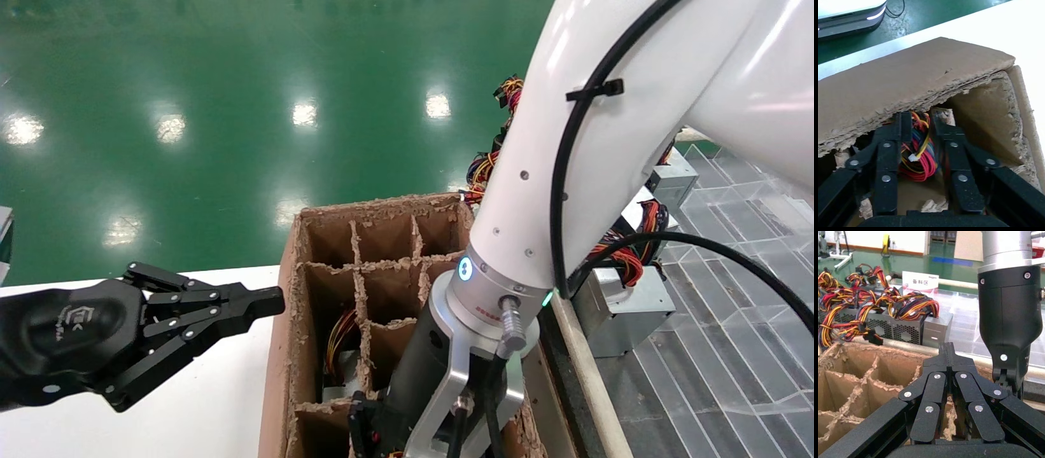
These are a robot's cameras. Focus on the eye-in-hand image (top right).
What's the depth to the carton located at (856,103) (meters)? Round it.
0.16 meters
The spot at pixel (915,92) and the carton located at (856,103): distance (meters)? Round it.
0.05 meters
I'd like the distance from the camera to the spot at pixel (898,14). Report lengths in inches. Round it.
37 inches
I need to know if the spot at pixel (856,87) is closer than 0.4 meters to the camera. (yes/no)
yes
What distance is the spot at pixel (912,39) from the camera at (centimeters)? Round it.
38 centimeters
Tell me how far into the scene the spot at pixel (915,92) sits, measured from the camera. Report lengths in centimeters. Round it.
16 centimeters
